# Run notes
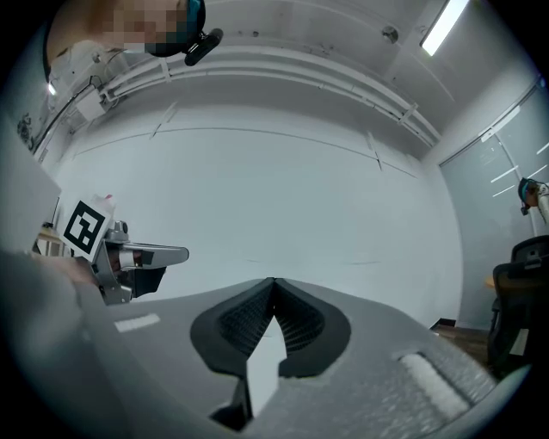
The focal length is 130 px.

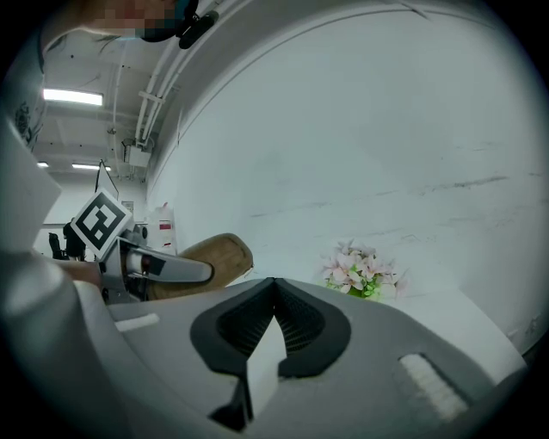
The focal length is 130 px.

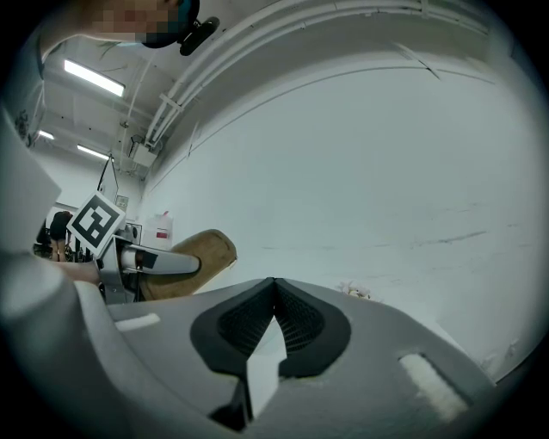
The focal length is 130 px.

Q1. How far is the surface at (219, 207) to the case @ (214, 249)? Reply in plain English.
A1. A straight line from the surface at (219, 207) to the case @ (214, 249) would be 697 millimetres long.

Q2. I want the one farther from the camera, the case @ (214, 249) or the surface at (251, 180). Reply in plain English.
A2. Depth comparison of the case @ (214, 249) and the surface at (251, 180): the farther is the surface at (251, 180).

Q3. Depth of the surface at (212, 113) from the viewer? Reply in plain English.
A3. The distance between the lens and the surface at (212, 113) is 1383 millimetres.

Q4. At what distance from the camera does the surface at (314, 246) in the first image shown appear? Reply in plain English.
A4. The surface at (314, 246) in the first image shown is at a depth of 815 millimetres.

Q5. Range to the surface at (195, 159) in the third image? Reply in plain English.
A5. From where the picture was taken, the surface at (195, 159) in the third image is about 1215 millimetres away.

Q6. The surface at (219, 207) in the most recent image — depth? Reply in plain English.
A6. From where the picture was taken, the surface at (219, 207) in the most recent image is about 831 millimetres away.

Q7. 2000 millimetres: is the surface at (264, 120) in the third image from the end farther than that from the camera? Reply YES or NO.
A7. NO

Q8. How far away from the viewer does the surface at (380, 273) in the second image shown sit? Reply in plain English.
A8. The z-distance from the camera to the surface at (380, 273) in the second image shown is 223 millimetres.

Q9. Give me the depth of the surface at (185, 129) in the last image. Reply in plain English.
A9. The camera is separated from the surface at (185, 129) in the last image by 1823 millimetres.

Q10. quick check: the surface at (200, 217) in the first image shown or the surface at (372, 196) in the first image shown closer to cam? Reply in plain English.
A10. Between the surface at (200, 217) in the first image shown and the surface at (372, 196) in the first image shown, the one closer to the camera is the surface at (200, 217) in the first image shown.

